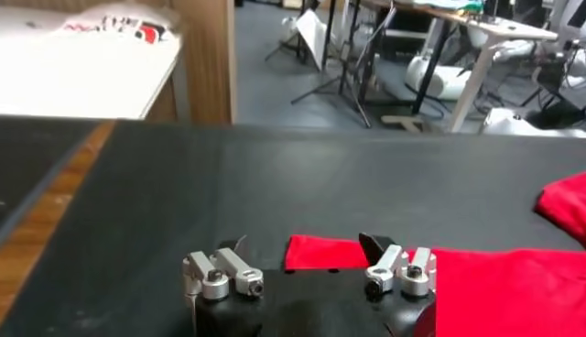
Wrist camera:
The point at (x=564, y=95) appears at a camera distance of 162.5 centimetres.
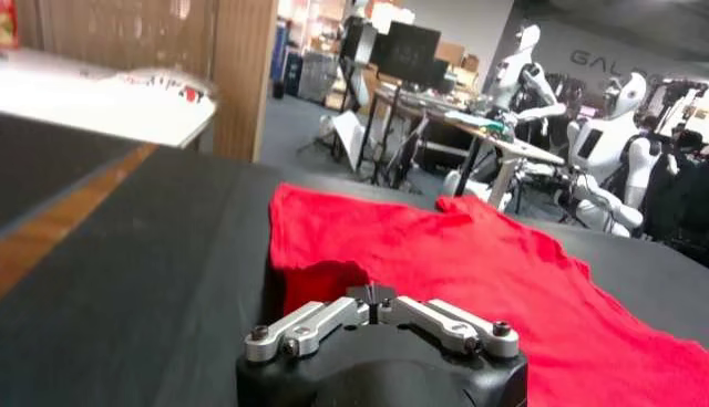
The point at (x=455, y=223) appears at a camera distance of 61.6 centimetres.
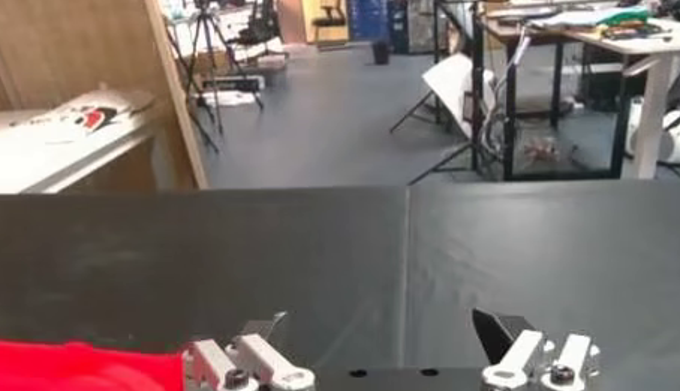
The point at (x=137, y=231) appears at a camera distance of 59.9 centimetres.
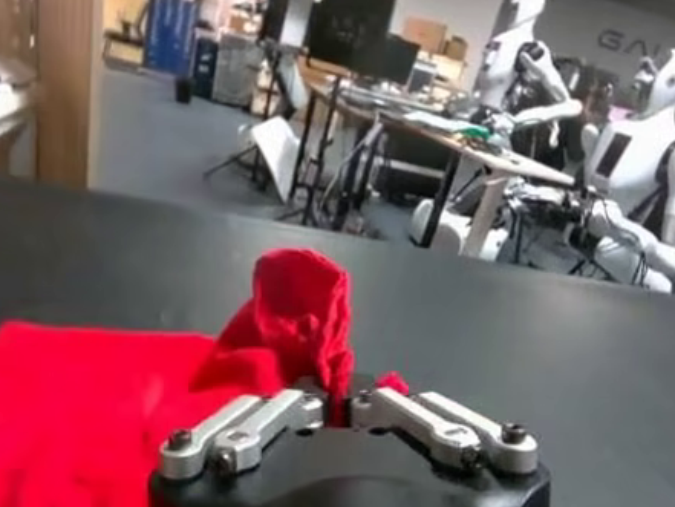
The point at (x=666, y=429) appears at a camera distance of 42.6 centimetres.
